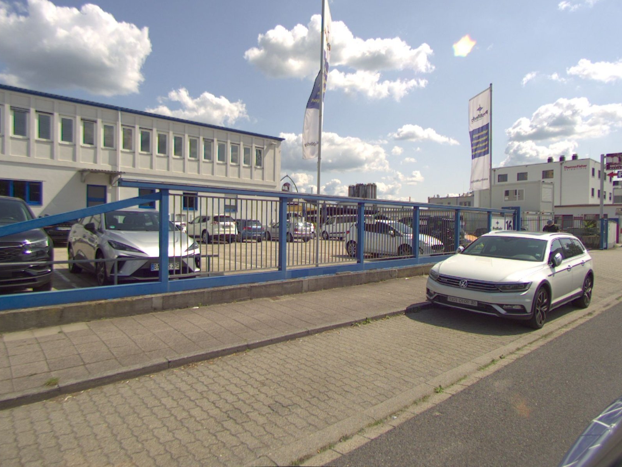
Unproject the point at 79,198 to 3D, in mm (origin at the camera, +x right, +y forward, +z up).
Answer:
(-13116, 21265, 1884)

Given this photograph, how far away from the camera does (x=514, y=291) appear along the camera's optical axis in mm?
6100

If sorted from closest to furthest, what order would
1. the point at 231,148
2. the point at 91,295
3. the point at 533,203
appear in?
the point at 91,295
the point at 231,148
the point at 533,203

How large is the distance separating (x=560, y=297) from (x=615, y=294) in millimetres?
4111

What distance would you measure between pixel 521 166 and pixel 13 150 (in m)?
83.6

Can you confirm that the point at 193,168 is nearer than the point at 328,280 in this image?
No

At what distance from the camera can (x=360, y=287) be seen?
27.6 ft

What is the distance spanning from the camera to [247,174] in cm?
2861

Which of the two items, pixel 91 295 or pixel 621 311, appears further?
pixel 621 311

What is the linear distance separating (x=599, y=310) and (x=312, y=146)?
710 centimetres

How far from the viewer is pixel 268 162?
2982 cm

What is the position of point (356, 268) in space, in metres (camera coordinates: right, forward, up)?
(1.10, 9.47, -0.83)

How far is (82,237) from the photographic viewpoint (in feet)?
25.9

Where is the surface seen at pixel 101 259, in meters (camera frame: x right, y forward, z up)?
(-3.23, 5.81, -0.39)

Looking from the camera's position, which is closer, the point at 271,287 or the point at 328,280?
the point at 271,287

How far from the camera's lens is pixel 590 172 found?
7087 cm

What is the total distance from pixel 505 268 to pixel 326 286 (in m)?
3.44

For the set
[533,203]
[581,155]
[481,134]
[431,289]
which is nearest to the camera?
[431,289]

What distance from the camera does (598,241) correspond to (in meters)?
29.0

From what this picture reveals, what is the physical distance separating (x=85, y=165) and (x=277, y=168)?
536 inches

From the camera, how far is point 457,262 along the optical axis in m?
6.96

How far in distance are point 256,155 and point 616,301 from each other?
2537cm

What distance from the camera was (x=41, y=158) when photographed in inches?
787
